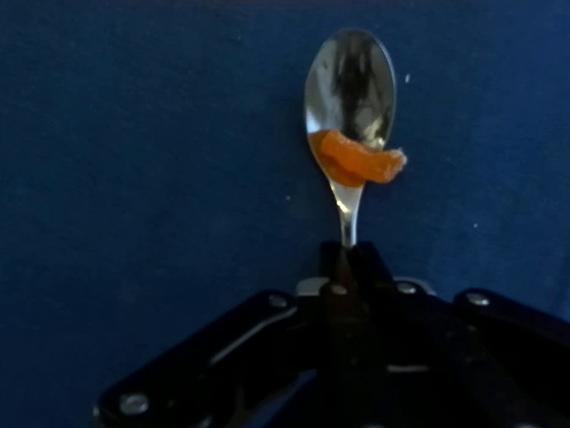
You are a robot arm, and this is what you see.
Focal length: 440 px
(1) Looking at this photo, what's the depth of point column 428, row 264?
Solution: ~0.181 metres
(2) What distance separates point column 286, row 84 from point column 140, row 73?
Solution: ~0.057 metres
(3) Distance of point column 61, row 172 from the lens?
Solution: ~0.170 metres
(4) depth from camera for point column 180, row 223
Solution: ~0.174 metres
(5) Along the viewing direction, how far away is point column 286, row 84?
Solution: ~0.171 metres
